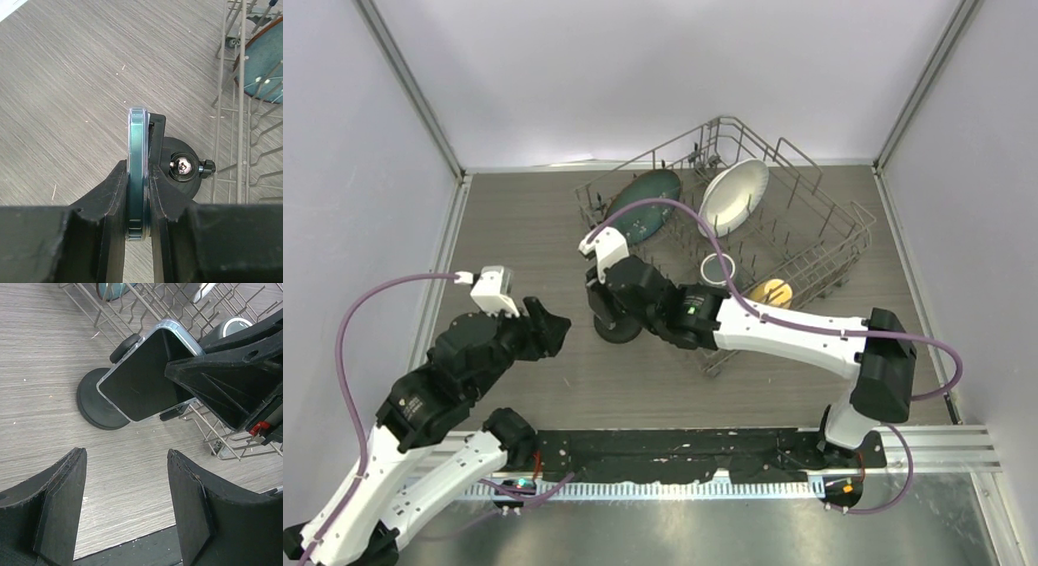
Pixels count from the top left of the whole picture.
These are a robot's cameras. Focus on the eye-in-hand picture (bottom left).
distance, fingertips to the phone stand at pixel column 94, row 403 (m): 0.25
